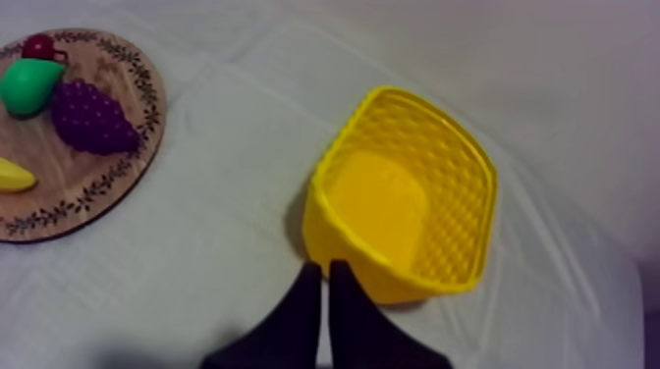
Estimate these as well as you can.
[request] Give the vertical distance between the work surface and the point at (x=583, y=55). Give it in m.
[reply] Roughly 0.218 metres
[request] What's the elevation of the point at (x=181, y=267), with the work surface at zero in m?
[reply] Roughly 0.000 metres
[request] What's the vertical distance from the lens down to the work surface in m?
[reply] Roughly 0.349 metres
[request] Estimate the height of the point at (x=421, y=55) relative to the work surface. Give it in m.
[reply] Roughly 0.043 metres
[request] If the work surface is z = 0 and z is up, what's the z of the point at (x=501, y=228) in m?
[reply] Roughly 0.000 metres
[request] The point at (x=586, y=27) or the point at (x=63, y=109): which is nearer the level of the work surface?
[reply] The point at (x=63, y=109)
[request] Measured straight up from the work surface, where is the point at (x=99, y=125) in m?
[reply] Roughly 0.039 metres
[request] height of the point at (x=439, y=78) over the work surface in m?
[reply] Roughly 0.028 metres
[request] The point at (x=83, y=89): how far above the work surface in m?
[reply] Roughly 0.048 metres
